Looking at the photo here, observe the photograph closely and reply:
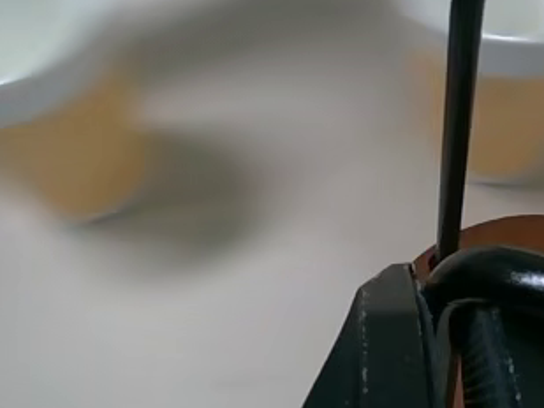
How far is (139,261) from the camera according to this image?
0.940 ft

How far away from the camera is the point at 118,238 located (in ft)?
0.967

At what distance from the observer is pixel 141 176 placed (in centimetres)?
29.3

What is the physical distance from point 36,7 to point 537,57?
0.591 feet

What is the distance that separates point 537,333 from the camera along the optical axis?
7.0cm

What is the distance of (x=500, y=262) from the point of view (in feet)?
0.243

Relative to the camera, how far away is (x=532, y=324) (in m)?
0.071

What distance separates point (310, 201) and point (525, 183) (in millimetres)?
88

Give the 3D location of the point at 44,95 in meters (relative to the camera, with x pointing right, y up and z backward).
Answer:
(-0.073, 0.035, -0.239)

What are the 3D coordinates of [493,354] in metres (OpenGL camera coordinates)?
(0.023, -0.016, -0.070)

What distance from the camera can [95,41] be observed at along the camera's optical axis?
24.1cm

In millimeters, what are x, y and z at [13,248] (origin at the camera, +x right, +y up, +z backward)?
(-105, -19, -302)

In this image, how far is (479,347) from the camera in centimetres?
7.4

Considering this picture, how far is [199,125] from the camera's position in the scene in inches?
12.56
